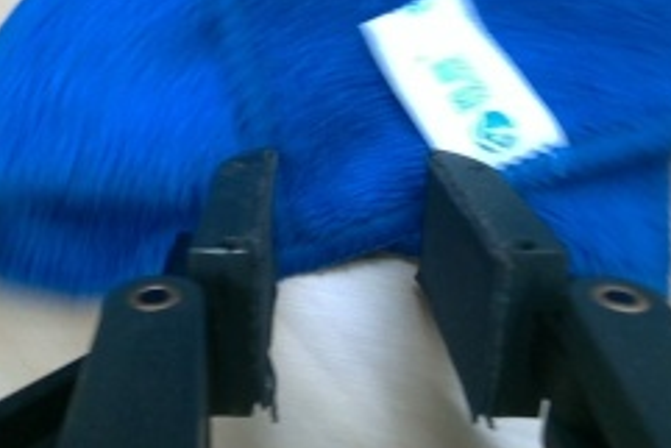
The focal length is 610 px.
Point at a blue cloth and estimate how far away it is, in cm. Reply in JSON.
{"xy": [176, 57], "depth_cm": 9.8}
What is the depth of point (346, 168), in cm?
9.5
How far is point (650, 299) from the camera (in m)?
0.067
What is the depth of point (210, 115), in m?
0.096
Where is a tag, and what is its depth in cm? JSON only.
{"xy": [480, 112], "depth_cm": 9.6}
